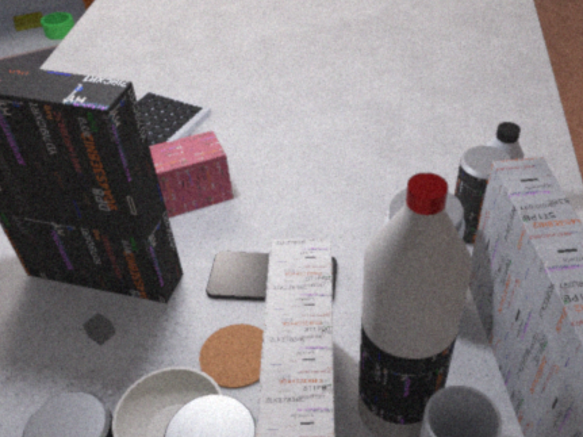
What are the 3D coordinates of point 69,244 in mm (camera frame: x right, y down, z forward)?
(-259, 31, 756)

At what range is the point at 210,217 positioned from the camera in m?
0.90

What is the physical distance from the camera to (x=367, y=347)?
1.820ft

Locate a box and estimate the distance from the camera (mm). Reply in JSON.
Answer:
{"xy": [192, 173], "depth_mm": 865}

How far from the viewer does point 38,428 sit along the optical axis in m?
0.63

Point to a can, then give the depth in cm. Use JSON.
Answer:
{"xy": [69, 436], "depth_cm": 62.4}

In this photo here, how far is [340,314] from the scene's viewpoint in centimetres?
75.7

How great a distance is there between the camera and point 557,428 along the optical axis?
1.768ft

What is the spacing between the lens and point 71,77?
636 millimetres

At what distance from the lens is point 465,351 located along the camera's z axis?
707 mm

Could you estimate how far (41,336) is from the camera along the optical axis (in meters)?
0.76

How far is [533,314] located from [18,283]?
2.062 ft

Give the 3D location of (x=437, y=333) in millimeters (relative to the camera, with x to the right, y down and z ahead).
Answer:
(120, 95, 504)
